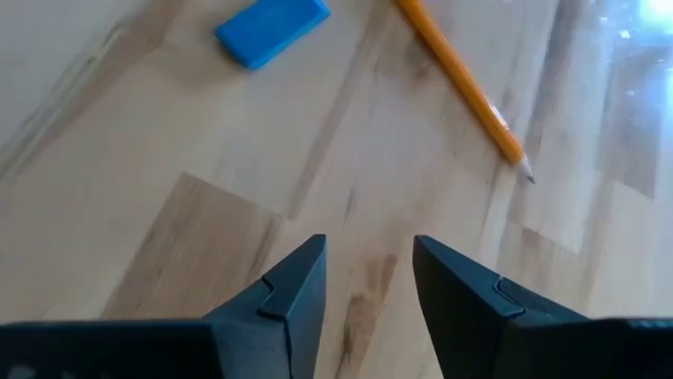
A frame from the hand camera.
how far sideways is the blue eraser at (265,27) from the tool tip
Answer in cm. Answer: left 4.1
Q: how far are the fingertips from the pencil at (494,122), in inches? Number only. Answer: 3.6
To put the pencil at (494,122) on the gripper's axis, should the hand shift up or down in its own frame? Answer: up
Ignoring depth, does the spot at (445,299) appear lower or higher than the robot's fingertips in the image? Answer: lower
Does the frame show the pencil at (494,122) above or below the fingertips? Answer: above
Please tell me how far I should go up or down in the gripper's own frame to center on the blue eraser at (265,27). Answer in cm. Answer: up 6.8
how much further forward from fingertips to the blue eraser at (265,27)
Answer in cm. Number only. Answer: 5.1
